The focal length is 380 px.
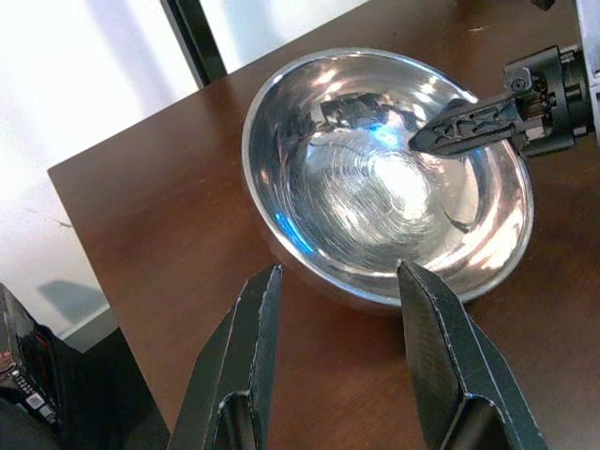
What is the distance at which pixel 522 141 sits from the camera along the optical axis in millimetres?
237

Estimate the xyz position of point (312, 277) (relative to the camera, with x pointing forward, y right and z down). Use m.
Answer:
(0.192, 0.005, 0.028)

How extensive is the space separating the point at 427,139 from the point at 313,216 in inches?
3.55

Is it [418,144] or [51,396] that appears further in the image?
[51,396]

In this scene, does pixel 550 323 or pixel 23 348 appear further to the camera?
pixel 23 348

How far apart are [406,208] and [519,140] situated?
3.24 inches

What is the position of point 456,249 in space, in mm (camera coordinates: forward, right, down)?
(236, 95, 17)

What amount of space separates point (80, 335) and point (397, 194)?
94.0 centimetres

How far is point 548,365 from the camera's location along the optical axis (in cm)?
23.5

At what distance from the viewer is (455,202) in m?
0.25

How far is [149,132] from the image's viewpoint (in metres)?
0.52

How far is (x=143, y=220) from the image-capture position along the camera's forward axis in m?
0.37

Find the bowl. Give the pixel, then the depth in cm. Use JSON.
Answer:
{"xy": [374, 178], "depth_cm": 25.6}

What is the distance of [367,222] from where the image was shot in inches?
9.55

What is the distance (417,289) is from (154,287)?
0.27m

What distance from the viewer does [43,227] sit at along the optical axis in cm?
79.3

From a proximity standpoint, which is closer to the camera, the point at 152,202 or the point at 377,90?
the point at 377,90

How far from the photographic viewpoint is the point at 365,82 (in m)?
0.25
